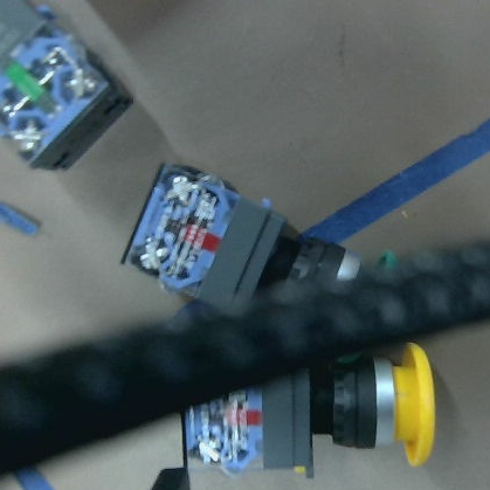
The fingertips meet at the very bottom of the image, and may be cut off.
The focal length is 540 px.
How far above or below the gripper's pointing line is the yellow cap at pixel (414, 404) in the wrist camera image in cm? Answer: 1.8 up
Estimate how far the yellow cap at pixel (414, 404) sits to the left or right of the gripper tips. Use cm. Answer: 2.1 right
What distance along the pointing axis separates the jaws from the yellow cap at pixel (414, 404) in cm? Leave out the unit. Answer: 1.2
